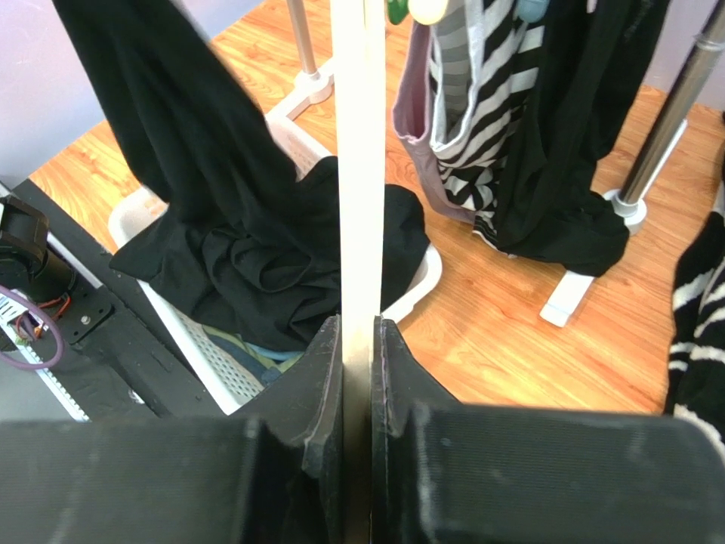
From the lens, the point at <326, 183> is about 58 cm away.
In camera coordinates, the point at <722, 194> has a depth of 61 cm.
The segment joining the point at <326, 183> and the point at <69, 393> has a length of 40 cm.
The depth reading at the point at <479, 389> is 54 cm.
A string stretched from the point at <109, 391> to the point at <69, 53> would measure 58 cm.
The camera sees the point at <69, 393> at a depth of 58 cm.
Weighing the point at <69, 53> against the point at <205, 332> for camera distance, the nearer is the point at <205, 332>.
